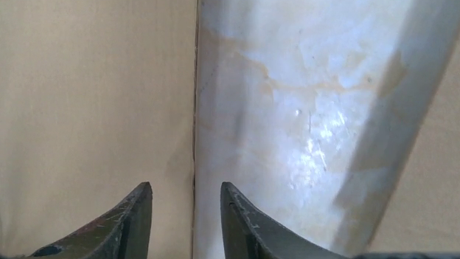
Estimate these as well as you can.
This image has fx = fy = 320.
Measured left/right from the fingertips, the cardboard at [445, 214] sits 0.101 m right.
